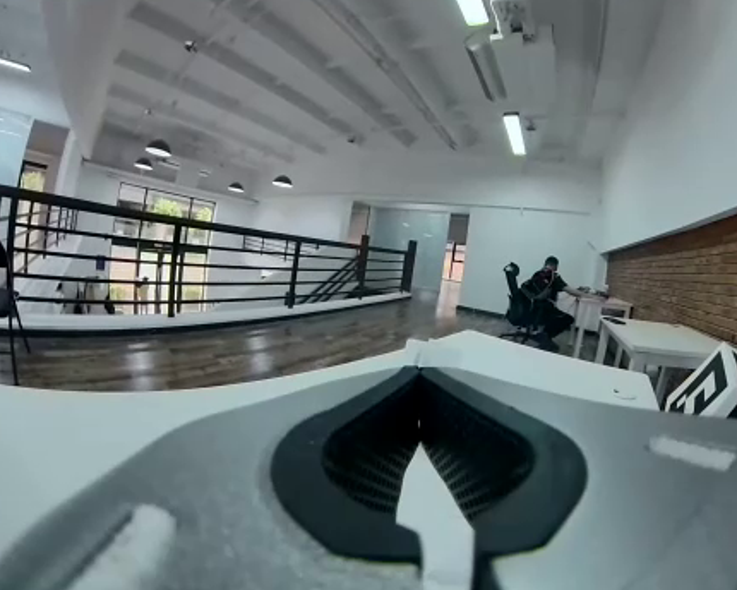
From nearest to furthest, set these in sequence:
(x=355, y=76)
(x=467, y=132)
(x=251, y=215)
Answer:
1. (x=355, y=76)
2. (x=467, y=132)
3. (x=251, y=215)

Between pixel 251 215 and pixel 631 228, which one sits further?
pixel 251 215

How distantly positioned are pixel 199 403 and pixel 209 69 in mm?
5336

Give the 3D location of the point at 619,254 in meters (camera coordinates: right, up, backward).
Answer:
(3.350, 0.392, -2.489)

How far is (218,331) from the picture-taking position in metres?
2.437

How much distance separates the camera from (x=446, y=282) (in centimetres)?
535.0

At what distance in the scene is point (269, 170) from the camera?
6.342 meters

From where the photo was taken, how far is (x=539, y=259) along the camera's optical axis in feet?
12.653

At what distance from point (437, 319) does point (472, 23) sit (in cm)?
363.2

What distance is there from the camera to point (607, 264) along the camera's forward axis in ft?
9.823

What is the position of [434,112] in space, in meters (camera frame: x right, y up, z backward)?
(0.990, 2.905, -3.375)

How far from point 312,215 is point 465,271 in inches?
140.43

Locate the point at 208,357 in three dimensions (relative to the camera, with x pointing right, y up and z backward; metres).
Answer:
(-1.239, -0.513, -1.931)

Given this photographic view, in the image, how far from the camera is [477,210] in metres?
4.424

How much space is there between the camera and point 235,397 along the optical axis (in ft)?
1.275

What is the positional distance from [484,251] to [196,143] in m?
7.383

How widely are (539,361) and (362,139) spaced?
578.8 cm

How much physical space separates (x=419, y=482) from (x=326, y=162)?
6.698m

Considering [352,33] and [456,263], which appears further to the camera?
[456,263]

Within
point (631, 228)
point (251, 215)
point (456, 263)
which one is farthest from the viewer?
point (251, 215)

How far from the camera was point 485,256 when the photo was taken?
4422 mm

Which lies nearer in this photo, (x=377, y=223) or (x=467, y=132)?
(x=467, y=132)

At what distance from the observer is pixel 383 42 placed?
6.941ft
